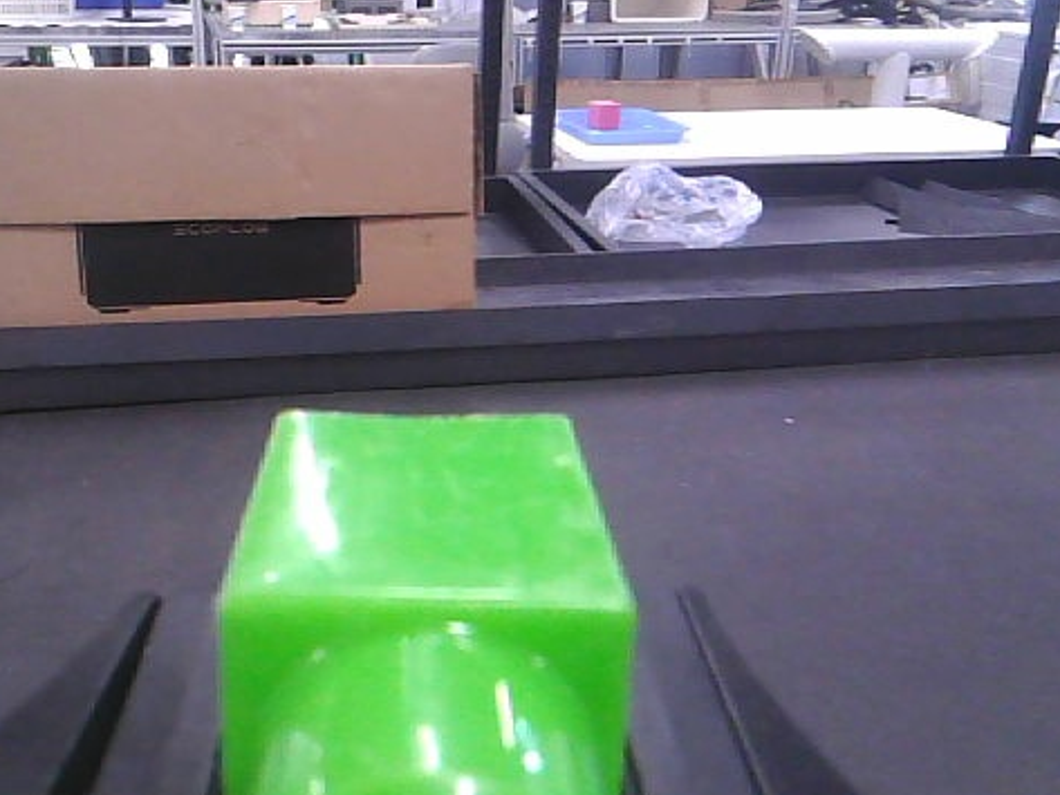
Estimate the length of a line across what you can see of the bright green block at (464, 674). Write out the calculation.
Real span ≈ 3.2 cm
Endpoints: (222, 674), (628, 674)
Apparent span = 628 - 222 = 406 px
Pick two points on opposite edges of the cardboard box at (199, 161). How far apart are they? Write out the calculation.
Real span ≈ 20.6 cm
Endpoints: (199, 69), (200, 317)
Apparent span = sqrt((200 - 199)^2 + (317 - 69)^2) = 248 px
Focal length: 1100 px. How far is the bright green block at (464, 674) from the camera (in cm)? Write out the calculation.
Distance from the camera = focal length * real span / apparent span = 1100 * 3.2 / 406 = 8.7 cm
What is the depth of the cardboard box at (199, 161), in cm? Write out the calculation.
Distance from the camera = focal length * real span / apparent span = 1100 * 20.6 / 248 = 91.4 cm
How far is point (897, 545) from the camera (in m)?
0.748
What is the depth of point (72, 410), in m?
0.940
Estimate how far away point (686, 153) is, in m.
2.079
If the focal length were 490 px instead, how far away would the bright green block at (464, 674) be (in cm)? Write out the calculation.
Distance from the camera = focal length * real span / apparent span = 490 * 3.2 / 406 = 3.9 cm
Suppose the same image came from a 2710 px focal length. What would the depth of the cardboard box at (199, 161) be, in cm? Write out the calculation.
Distance from the camera = focal length * real span / apparent span = 2710 * 20.6 / 248 = 225.1 cm
